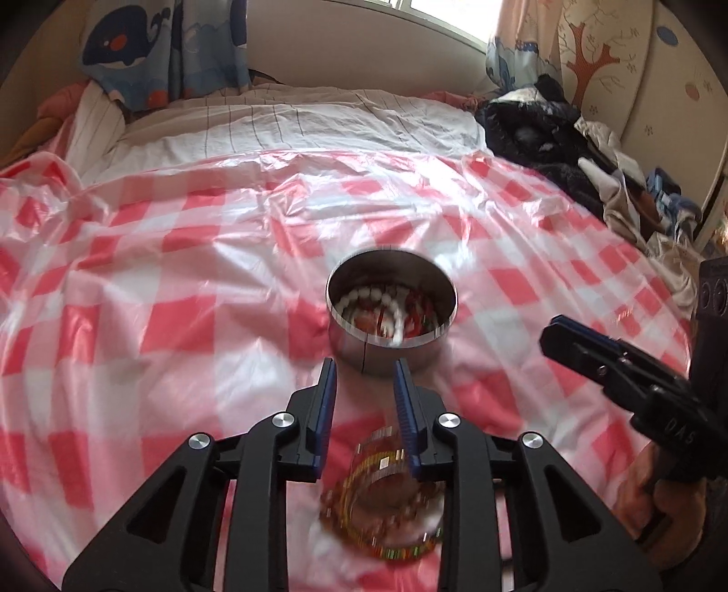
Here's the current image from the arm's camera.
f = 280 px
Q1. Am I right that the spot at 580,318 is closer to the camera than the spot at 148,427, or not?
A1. no

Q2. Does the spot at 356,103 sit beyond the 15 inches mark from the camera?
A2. yes

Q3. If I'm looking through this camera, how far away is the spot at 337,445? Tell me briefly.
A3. 6.3 inches or so.

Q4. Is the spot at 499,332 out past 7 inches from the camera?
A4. yes

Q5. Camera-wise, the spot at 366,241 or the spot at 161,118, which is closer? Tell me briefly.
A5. Pretty sure it's the spot at 366,241.

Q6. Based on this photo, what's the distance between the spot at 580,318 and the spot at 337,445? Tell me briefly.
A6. I get 11.4 inches.

